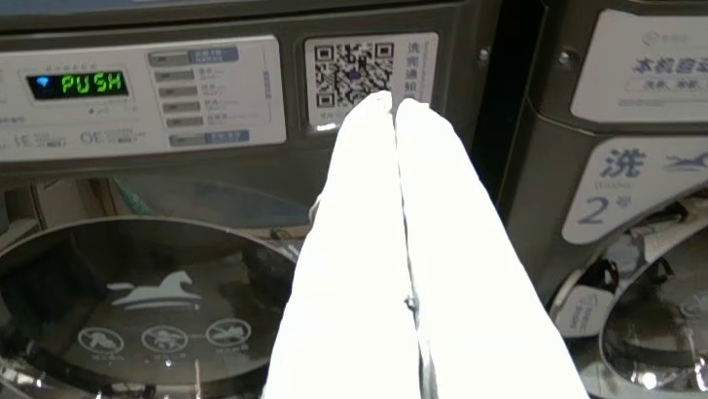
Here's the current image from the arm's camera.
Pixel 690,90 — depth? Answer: 0.537 meters
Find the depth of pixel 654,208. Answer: 0.651 meters
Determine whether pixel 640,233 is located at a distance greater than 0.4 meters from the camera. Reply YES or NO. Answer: YES
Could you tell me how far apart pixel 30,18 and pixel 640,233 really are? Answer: 0.615 meters
